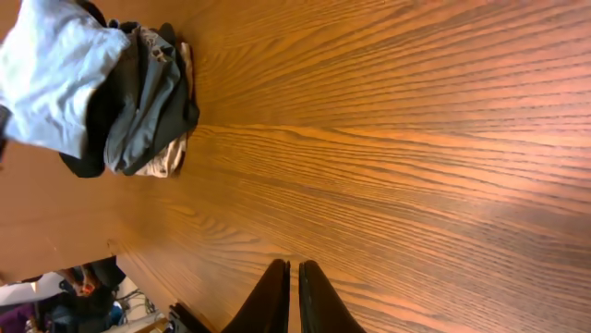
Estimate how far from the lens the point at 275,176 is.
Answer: ~16.2 inches
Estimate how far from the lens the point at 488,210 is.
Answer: ~9.5 inches
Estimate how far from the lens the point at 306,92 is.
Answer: ~14.8 inches
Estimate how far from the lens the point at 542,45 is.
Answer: ~8.6 inches
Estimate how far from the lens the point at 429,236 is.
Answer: ~10.7 inches
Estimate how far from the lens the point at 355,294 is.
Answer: ~12.9 inches
